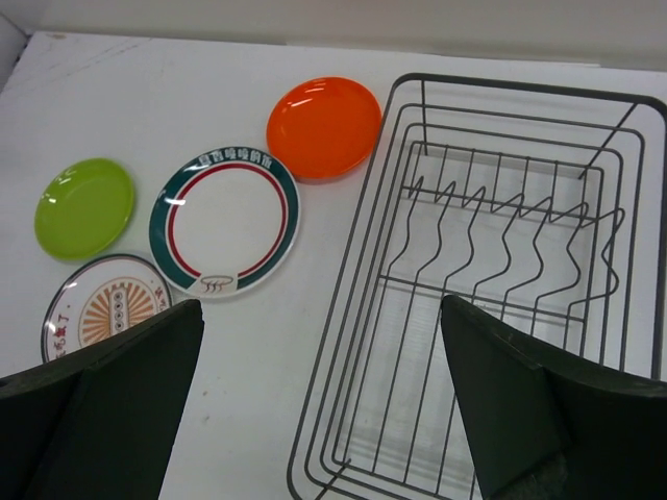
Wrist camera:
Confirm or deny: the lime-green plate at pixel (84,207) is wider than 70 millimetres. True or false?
true
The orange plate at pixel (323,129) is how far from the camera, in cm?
~53.6 centimetres
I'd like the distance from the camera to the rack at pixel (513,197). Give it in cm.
~46.8 centimetres
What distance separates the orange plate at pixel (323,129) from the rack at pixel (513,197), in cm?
~24.9 centimetres
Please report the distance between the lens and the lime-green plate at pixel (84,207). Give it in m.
~0.569 metres
